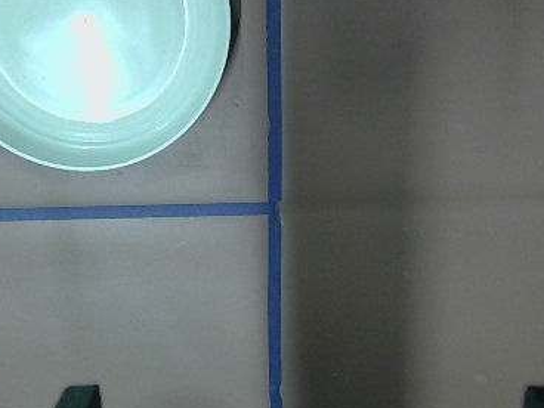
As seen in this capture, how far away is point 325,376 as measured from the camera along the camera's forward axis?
55.3 centimetres

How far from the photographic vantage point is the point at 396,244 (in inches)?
20.57

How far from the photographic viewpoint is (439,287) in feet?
1.754

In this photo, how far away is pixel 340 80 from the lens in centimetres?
48.2

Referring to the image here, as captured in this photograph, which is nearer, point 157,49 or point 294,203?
point 157,49

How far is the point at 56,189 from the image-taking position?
496 mm

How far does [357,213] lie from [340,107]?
0.267ft

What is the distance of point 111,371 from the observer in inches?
21.38

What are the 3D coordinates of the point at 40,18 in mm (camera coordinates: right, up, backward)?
(-157, 126, -455)

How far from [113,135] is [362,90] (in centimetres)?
17.9

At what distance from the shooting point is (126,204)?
50.2 centimetres

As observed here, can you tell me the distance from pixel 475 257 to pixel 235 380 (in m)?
0.209

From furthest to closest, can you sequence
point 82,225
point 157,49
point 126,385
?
point 126,385, point 82,225, point 157,49

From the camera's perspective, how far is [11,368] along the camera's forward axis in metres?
0.538

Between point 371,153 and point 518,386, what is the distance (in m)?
0.231

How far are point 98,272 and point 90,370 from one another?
0.276 ft

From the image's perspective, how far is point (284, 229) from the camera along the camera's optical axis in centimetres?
51.4

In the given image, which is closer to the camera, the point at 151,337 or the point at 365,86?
the point at 365,86

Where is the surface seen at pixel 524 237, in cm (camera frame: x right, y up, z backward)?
(18.9, -2.5, -52.5)

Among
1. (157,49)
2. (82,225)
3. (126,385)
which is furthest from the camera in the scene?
(126,385)

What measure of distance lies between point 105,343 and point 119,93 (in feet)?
0.650

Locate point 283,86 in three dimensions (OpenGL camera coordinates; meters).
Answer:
(0.008, 0.083, -0.481)

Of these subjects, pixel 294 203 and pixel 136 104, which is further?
pixel 294 203
